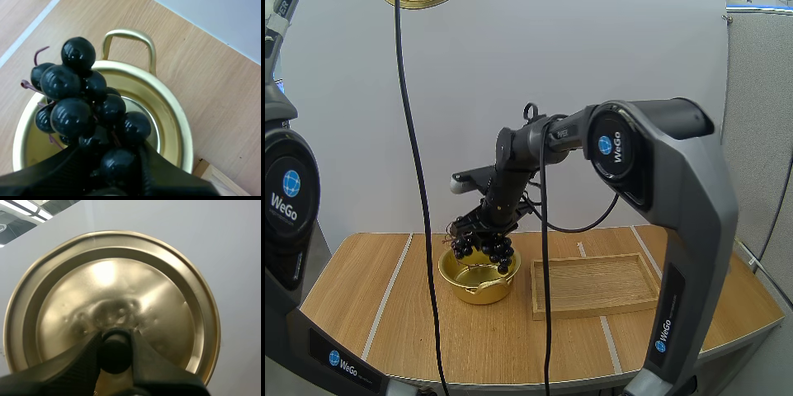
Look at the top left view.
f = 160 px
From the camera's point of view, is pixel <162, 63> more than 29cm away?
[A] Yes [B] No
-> B
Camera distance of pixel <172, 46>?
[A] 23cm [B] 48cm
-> A
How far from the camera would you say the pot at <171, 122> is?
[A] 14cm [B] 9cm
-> A
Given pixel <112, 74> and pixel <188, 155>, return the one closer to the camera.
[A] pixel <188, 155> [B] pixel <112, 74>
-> A
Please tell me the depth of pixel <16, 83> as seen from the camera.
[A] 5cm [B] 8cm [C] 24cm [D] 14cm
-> C
